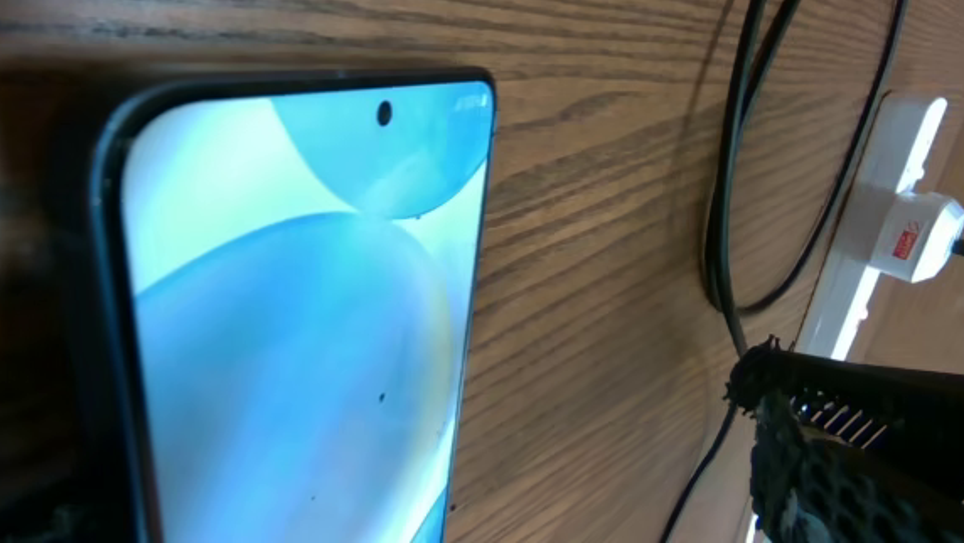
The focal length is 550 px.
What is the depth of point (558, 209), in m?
0.143
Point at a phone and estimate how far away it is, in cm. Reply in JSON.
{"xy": [270, 204], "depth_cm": 7.4}
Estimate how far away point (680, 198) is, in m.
0.188
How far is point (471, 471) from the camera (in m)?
0.158
